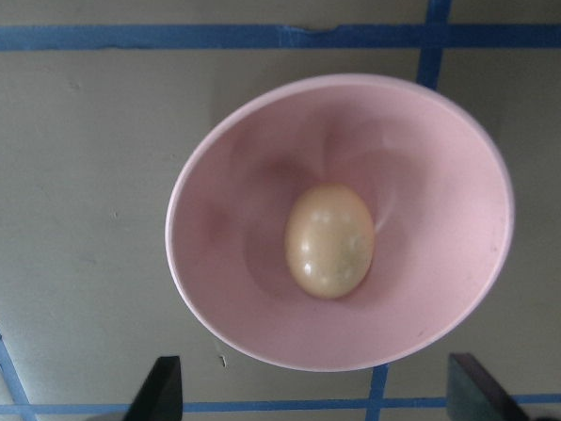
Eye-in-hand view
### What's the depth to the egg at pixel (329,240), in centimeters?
Around 19.3 cm

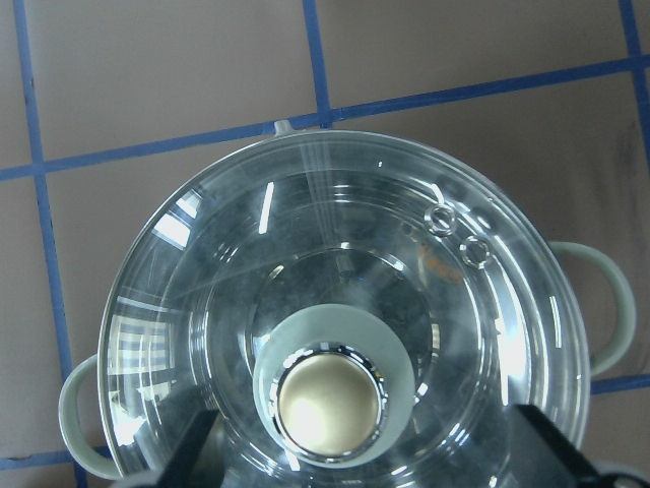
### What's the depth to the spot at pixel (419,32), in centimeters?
Around 36.7 cm

